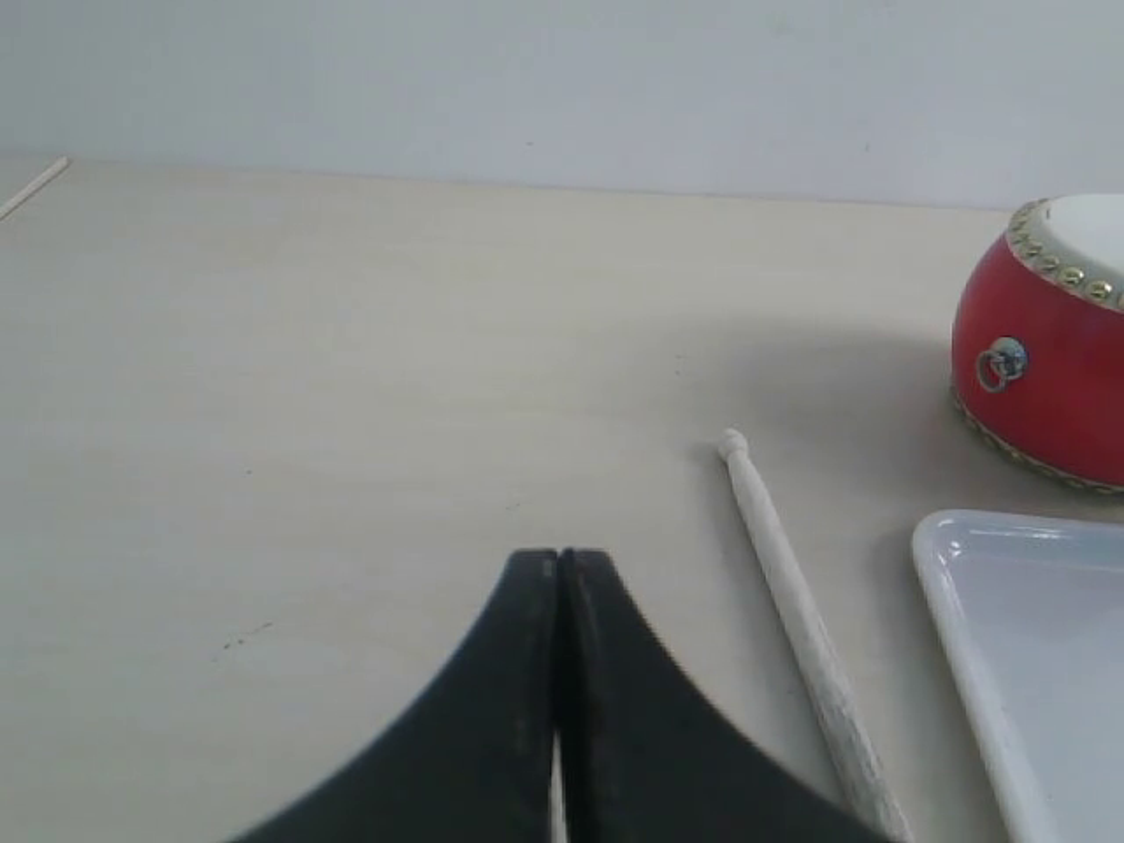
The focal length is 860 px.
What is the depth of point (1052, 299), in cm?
39.0
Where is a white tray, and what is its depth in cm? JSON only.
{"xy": [1024, 592], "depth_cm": 36.0}
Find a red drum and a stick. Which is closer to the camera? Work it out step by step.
Red drum: at (1040, 317), depth ~ 39.4 cm
Stick: at (60, 165), depth ~ 67.2 cm
Depths: 39.4 < 67.2
Closer: red drum
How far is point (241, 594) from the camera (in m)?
0.339
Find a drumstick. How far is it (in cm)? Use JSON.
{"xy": [856, 763], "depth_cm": 28.9}
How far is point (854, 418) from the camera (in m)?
0.458
